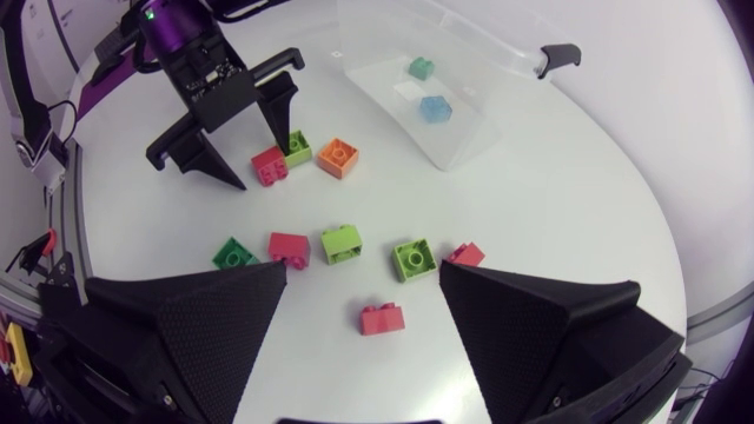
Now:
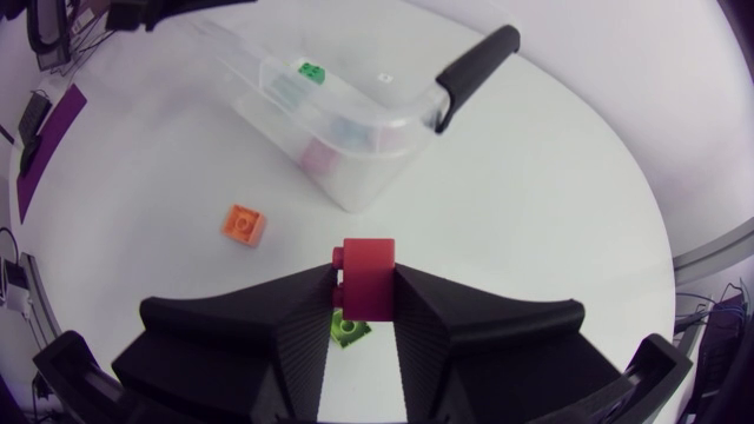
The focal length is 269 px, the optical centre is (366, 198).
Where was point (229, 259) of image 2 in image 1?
[312, 183]
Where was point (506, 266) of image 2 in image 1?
[549, 257]
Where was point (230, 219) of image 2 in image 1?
[328, 148]
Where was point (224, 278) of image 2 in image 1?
[302, 197]
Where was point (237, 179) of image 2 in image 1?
[336, 127]
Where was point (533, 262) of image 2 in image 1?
[571, 262]
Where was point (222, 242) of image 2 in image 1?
[309, 168]
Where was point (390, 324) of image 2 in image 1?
hidden
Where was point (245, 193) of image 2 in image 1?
[341, 138]
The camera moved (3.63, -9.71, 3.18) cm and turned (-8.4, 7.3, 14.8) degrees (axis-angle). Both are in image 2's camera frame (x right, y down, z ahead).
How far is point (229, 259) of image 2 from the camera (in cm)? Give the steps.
Same point in image 1: (312, 183)
Lens distortion: too large to triangulate
Estimated depth ~ 23.7 cm
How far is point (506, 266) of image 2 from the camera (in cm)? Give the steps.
Same point in image 1: (549, 257)
Lens distortion: too large to triangulate
Estimated depth ~ 25.6 cm
